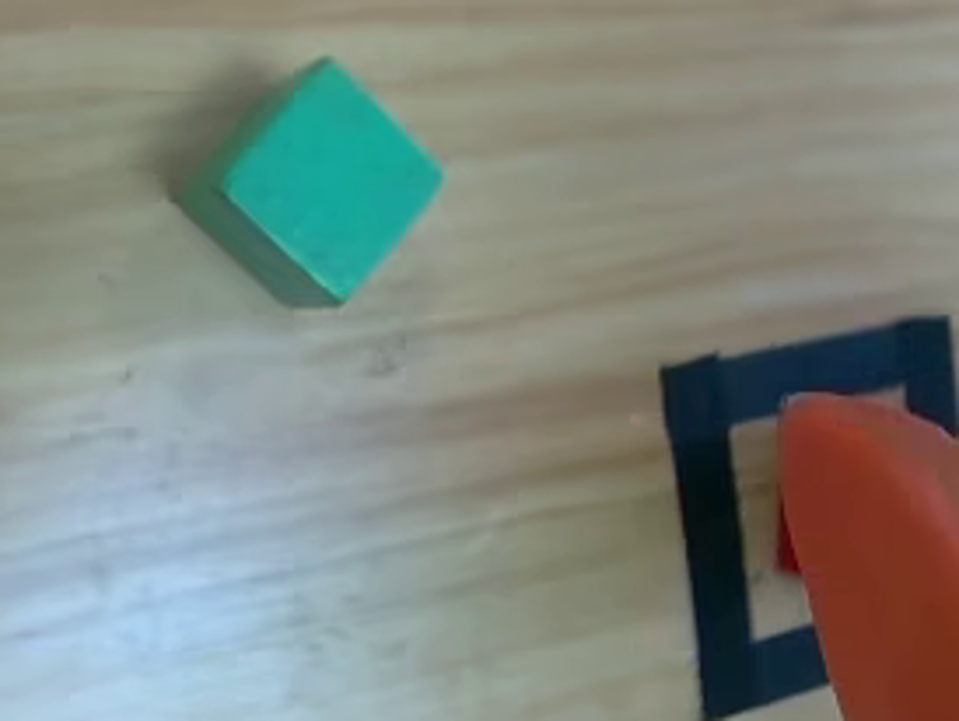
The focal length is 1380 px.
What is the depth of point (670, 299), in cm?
38.2
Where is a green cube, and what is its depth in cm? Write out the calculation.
Location: (313, 194)
Endpoints: (245, 121), (384, 260)
Apparent size = √((384 - 245)² + (260 - 121)²) = 197 px
Actual size ≈ 4.4 cm
Distance = focal length × actual size / apparent size = 1380 × 4.4 / 197 = 30.8 cm
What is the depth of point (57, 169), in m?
0.328
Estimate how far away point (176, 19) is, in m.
0.336
